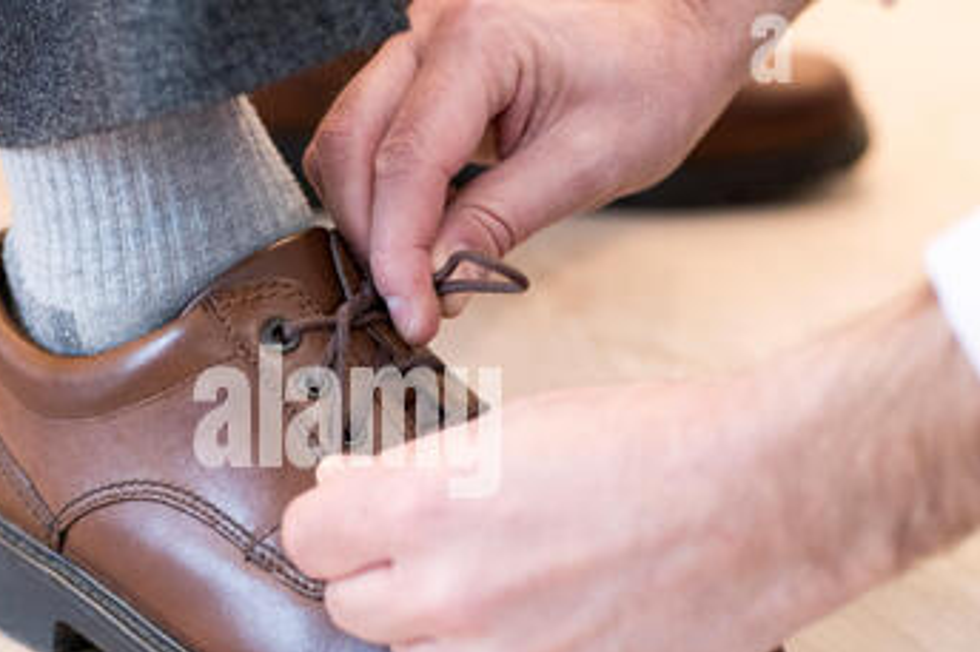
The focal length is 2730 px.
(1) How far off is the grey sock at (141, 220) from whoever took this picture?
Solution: 34.2 in
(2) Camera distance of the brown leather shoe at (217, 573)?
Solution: 33.1 in
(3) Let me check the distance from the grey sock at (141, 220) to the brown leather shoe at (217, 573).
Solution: 4.6 in
